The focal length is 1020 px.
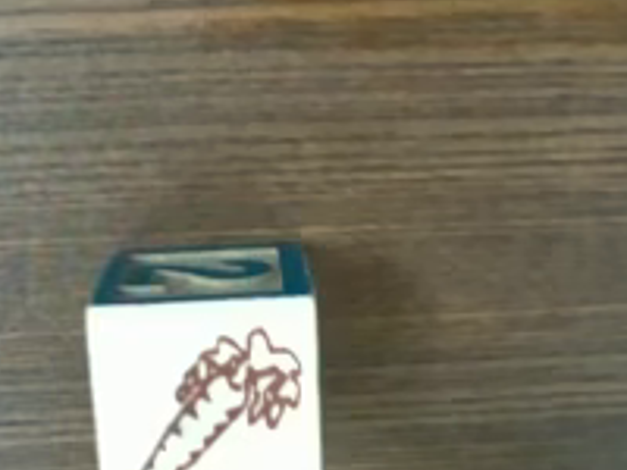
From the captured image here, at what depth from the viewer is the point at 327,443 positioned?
167 millimetres

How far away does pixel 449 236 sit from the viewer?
0.160m

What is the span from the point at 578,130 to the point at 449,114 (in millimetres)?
20

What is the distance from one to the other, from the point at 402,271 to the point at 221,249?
2.9 centimetres

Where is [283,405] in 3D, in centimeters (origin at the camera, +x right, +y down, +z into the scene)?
(-0.4, 2.2, 13.2)

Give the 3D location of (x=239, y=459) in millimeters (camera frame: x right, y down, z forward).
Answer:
(-10, 30, 134)

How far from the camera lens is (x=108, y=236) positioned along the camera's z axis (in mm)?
157

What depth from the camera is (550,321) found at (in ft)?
0.537

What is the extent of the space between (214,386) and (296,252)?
0.096ft

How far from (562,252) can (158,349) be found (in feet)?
0.224

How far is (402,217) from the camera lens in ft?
0.520

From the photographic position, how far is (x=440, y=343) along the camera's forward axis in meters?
0.164

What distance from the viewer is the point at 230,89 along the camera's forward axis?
6.02 inches

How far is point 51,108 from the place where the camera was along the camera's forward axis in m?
0.152

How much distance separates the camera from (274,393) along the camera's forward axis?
13.2 centimetres

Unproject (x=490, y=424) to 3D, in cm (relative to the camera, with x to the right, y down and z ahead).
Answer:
(3.0, 3.2, 16.8)

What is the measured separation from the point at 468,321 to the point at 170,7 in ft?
0.219
